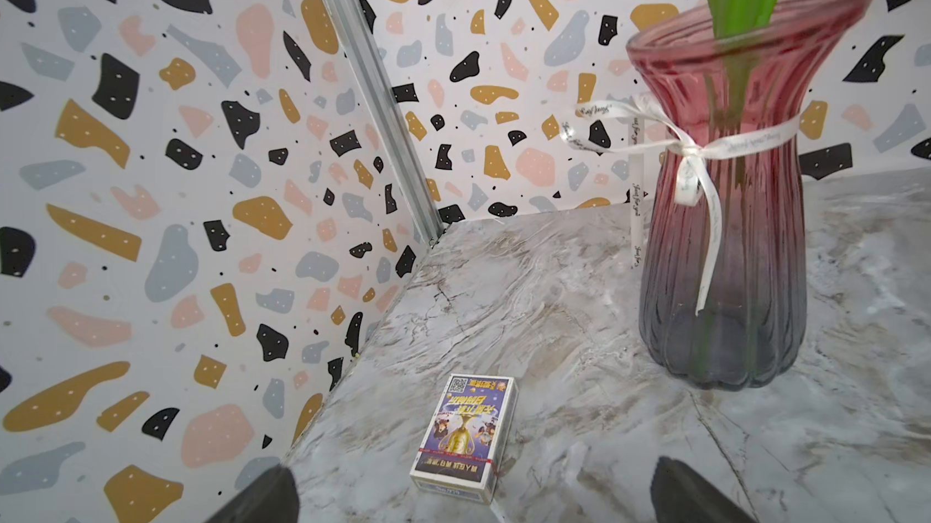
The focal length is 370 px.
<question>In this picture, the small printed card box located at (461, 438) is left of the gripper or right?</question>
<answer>Left.</answer>
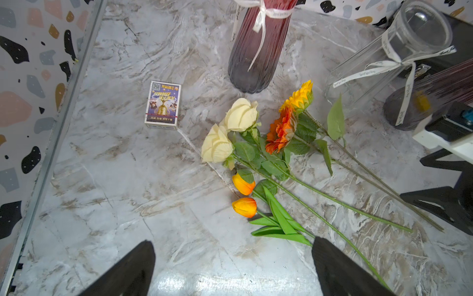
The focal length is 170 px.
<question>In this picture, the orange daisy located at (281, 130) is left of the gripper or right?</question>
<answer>Right.</answer>
